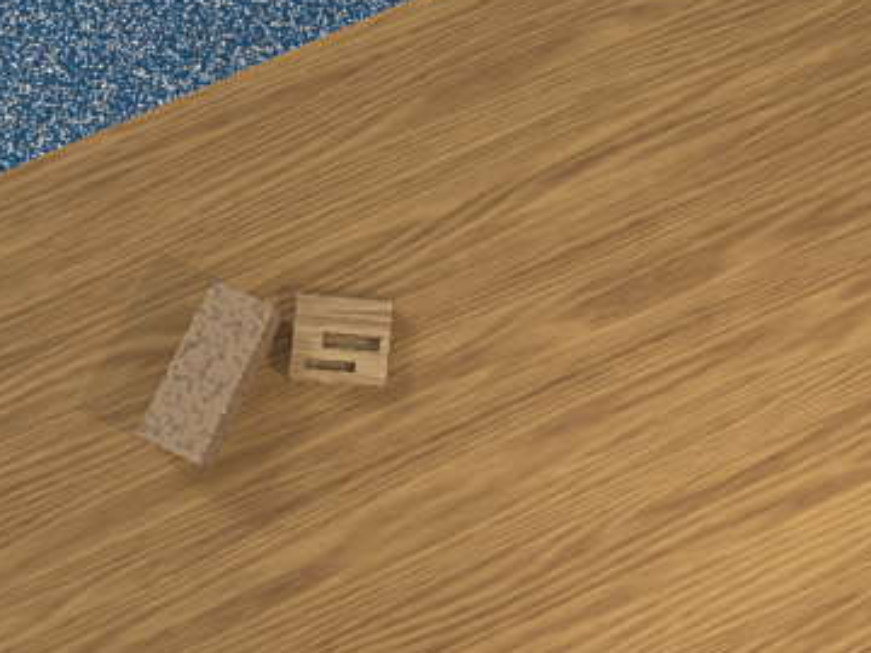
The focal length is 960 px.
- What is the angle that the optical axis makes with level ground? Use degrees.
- about 79°
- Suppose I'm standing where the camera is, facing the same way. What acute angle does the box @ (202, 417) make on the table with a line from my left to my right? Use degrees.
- about 66°
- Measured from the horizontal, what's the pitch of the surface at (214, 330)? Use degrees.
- about 0°
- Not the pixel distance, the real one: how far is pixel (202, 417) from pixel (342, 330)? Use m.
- about 0.111 metres
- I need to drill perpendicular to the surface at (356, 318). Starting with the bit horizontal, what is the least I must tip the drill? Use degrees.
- about 90°
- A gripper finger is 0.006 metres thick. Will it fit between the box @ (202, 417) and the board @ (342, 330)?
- yes
